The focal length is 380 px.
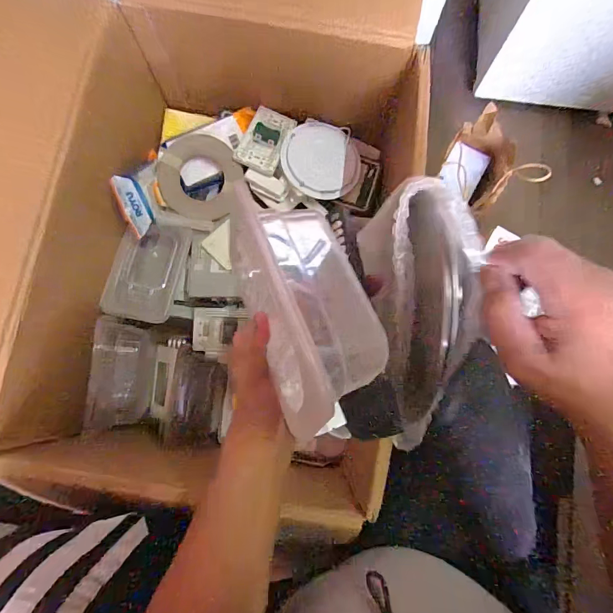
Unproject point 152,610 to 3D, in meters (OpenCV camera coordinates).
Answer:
(-0.115, 0.228, 0.287)

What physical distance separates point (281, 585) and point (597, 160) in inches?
43.01

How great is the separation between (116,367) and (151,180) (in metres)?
0.292

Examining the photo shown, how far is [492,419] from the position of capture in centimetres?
35.7

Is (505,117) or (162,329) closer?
(162,329)

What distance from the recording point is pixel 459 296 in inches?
10.43

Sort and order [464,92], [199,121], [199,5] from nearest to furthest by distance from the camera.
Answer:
[199,5], [199,121], [464,92]

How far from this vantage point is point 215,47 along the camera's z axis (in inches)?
23.71

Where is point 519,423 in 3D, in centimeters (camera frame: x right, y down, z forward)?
(18.9, 10.3, 34.0)

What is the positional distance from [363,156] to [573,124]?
2.104ft

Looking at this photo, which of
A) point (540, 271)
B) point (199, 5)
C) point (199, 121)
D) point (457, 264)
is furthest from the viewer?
point (199, 121)

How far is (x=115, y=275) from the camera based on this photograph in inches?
23.46

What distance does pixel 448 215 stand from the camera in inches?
9.97

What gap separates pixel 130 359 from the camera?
1.930 ft

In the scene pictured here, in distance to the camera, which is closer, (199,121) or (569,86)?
(199,121)

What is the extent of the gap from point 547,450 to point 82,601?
1.283 ft

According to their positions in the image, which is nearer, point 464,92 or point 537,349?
point 537,349

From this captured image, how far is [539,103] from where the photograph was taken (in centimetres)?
97.4

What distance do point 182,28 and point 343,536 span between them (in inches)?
27.52

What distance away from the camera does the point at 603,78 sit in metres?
0.871

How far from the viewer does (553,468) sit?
314 mm

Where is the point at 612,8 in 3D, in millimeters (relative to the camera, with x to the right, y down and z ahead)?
(673, -656, 842)

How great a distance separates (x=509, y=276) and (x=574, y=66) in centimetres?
104.1
